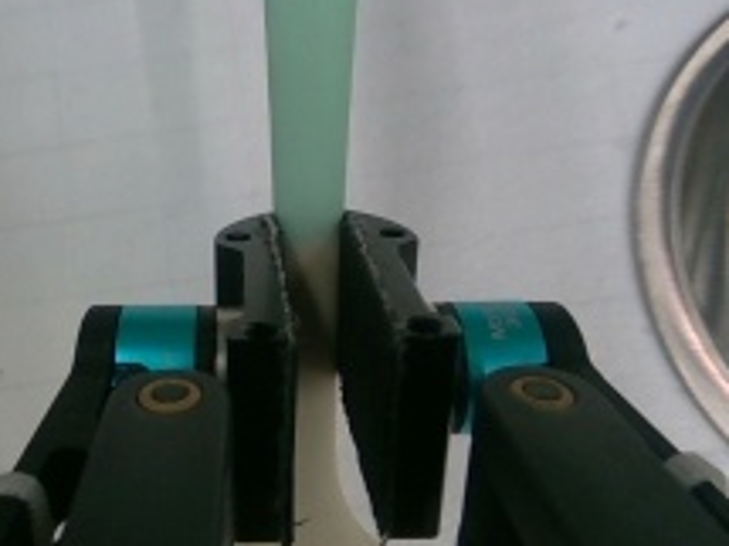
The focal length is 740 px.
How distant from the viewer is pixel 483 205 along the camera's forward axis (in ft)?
0.631

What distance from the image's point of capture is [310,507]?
5.27 inches

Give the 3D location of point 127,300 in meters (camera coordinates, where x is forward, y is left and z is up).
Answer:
(0.177, 0.059, -0.007)

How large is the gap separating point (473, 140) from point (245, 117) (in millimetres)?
58

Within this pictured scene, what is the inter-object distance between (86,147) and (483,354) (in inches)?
5.33

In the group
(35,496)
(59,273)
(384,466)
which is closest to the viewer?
(35,496)

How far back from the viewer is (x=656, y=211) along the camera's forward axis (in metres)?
0.195

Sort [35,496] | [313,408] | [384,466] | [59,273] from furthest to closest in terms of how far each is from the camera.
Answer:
[59,273], [313,408], [384,466], [35,496]

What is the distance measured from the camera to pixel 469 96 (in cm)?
19.5

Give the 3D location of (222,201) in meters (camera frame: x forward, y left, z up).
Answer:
(0.184, 0.036, 0.018)

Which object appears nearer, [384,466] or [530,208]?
[384,466]

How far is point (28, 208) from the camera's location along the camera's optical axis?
176 mm

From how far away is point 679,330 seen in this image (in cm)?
19.2

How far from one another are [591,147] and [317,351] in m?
0.107

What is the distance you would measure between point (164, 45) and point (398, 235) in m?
0.109

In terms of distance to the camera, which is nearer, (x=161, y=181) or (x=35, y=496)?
(x=35, y=496)

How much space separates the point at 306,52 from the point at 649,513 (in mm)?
59

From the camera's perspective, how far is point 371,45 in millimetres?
194

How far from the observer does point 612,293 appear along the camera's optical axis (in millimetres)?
194

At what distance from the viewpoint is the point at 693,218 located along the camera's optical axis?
0.640 feet

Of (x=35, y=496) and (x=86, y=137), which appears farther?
(x=86, y=137)

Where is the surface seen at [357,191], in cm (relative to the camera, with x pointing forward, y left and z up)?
(18.8, 0.2, 2.1)
